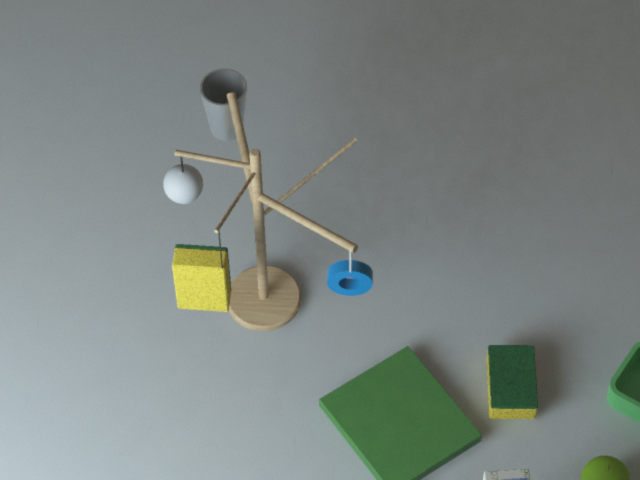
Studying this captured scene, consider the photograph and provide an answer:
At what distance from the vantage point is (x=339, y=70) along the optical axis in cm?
310.8

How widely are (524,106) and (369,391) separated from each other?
0.62m

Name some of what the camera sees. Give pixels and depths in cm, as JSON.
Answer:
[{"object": "sponge", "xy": [512, 382], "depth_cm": 272.1}]

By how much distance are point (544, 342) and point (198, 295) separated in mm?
555

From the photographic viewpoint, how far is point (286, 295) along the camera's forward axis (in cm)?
283.8

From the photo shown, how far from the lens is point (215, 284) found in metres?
2.59

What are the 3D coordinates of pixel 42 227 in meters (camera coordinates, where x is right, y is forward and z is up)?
(-0.444, 2.930, 0.020)

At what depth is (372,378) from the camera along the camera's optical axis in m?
2.75

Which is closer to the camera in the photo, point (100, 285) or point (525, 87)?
point (100, 285)

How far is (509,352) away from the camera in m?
2.75

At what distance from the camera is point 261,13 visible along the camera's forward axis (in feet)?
10.44

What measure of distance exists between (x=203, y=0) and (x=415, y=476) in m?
1.00

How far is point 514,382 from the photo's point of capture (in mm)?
2721

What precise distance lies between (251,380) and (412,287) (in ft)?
0.98

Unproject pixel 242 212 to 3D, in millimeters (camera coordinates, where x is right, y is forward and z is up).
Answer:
(-125, 2944, 44)

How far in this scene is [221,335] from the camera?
281.4 centimetres

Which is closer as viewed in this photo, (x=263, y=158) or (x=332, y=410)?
(x=332, y=410)
